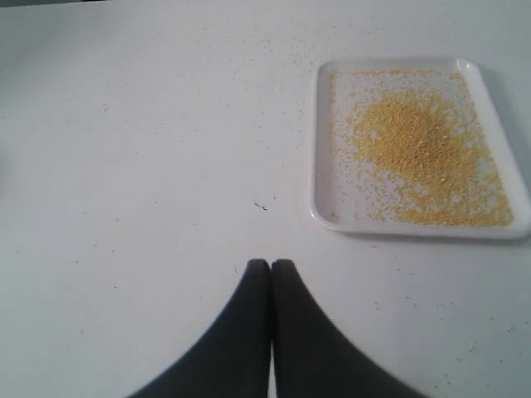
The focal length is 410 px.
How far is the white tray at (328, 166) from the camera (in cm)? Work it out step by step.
Real size ≈ 19.4 cm
Edges: (314, 143), (511, 150)
Apparent size = √((511 - 314)² + (150 - 143)²) = 197 px
Depth = focal length × real size / apparent size = 410 × 19.4 / 197 = 40.4 cm
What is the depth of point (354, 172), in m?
0.412
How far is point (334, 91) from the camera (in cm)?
49.7
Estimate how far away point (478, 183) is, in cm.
38.9
